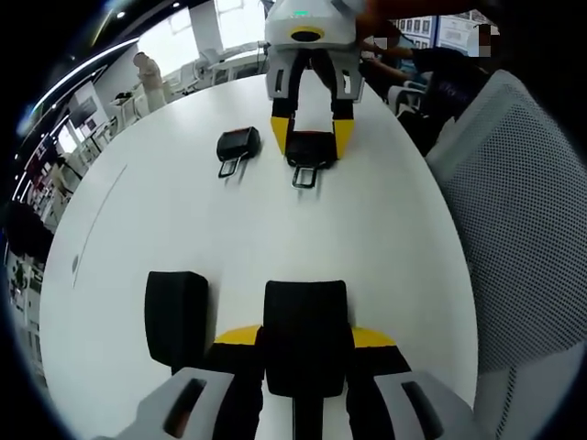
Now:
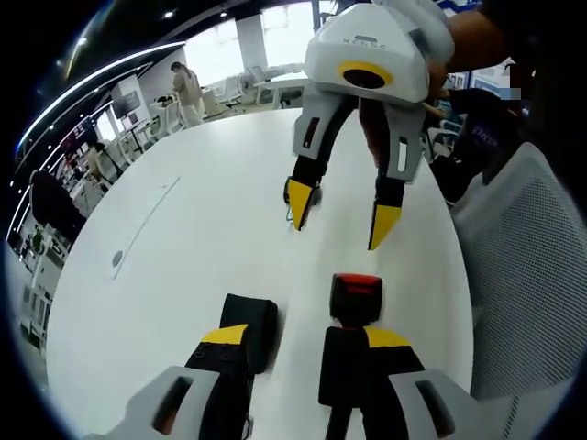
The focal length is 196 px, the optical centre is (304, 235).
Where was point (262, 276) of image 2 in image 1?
[194, 245]
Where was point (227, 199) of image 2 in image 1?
[165, 172]
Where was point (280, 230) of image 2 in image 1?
[214, 190]
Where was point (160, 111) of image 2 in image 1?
[117, 110]
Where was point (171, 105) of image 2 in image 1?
[127, 103]
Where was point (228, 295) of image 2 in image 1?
[151, 273]
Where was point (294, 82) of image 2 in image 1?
[249, 58]
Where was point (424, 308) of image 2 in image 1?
[402, 260]
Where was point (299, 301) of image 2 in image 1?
[234, 268]
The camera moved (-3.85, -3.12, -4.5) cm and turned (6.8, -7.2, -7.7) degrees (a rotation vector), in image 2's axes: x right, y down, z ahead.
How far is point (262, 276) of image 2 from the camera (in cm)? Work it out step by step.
Match in image 1: (194, 245)
Lens distortion: too large to triangulate
Depth ≈ 22.6 cm
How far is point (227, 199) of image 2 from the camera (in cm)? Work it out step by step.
Match in image 1: (165, 172)
Lens distortion: too large to triangulate
Depth ≈ 32.3 cm
